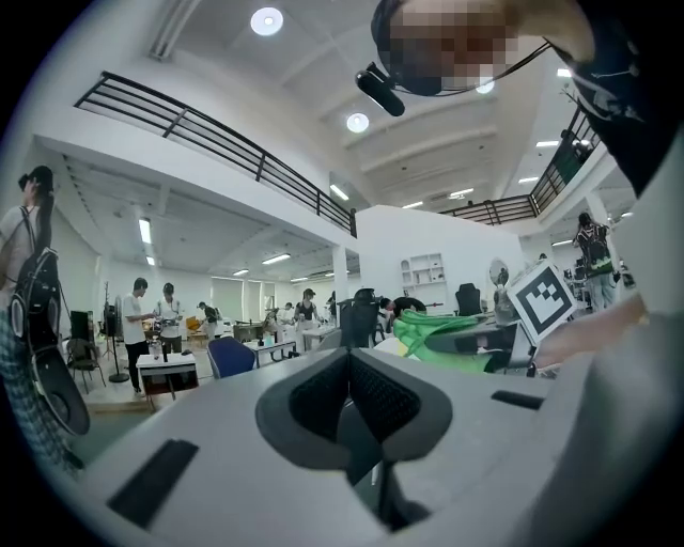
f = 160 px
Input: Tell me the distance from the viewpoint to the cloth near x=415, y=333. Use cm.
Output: 22.2
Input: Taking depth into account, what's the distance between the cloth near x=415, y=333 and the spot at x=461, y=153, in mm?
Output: 7443
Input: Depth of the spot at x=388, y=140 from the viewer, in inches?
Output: 171.3
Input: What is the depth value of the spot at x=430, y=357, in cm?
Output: 20.6
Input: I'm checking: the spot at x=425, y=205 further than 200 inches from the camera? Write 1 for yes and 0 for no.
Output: 1
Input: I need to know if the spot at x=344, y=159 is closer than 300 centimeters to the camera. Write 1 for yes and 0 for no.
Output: 0
